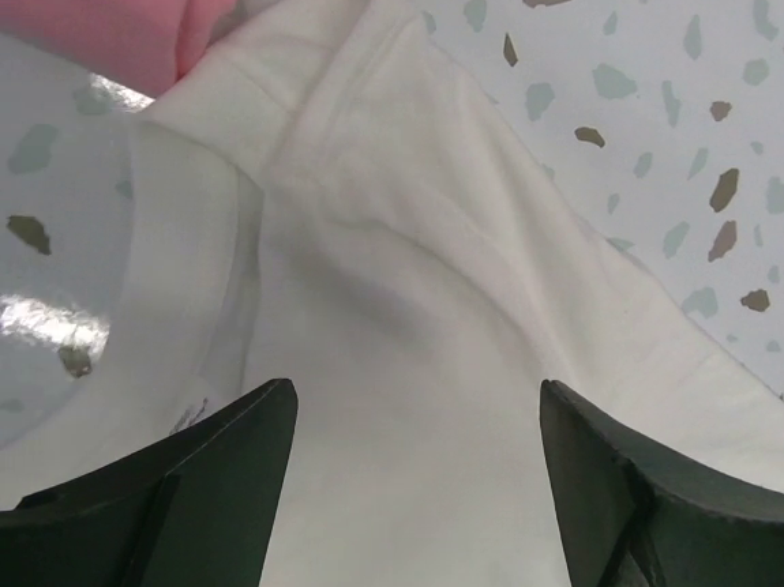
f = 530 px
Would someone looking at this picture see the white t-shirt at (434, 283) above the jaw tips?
yes

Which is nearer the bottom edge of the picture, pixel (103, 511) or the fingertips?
pixel (103, 511)

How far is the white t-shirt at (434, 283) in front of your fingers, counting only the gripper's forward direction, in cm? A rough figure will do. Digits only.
6

